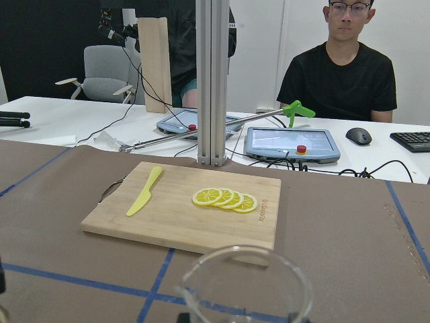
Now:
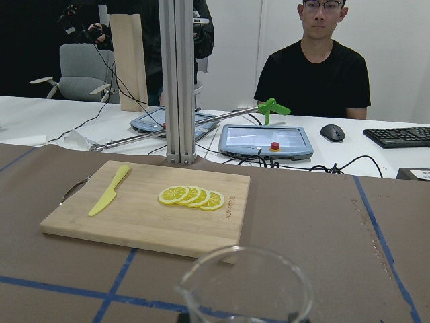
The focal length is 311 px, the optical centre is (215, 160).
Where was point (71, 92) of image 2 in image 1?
[94, 93]
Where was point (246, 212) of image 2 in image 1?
[278, 215]
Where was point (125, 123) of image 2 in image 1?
[151, 124]
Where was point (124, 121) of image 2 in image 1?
[150, 122]
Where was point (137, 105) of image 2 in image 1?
[162, 107]
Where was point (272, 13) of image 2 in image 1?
[294, 14]
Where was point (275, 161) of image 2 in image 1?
[304, 165]
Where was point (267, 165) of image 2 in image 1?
[295, 169]
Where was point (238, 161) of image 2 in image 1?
[266, 164]
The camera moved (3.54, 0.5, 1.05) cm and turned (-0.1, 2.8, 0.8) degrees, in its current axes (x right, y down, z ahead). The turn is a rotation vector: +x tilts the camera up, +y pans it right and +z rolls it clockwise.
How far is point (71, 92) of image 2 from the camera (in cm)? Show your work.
In image 1: (94, 93)
Lens distortion: small
Corrected for the turn = (94, 93) rotated by (0.1, -2.8, -0.8) degrees = (75, 93)
Parallax in x = 75 - 71 = 4 px, too small to triangulate
Estimated depth ≈ 245.2 cm
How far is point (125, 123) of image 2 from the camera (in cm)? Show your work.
In image 1: (151, 124)
Lens distortion: small
Corrected for the turn = (151, 124) rotated by (0.1, -2.8, -0.8) degrees = (134, 124)
Parallax in x = 134 - 125 = 9 px, too small to triangulate
Estimated depth ≈ 126.5 cm
